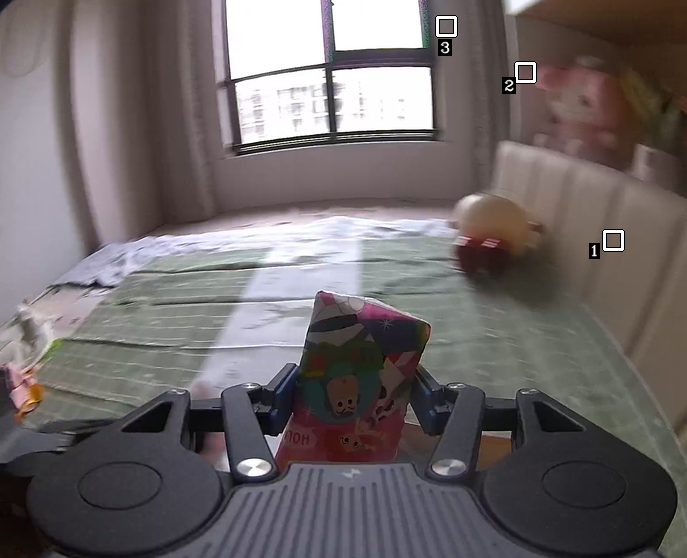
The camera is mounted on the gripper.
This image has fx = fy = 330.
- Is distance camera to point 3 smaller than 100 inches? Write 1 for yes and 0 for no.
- 1
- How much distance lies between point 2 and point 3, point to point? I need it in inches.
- A straight line from point 2 to point 3 would be 39.1 inches long.
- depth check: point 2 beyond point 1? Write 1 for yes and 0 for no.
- 1
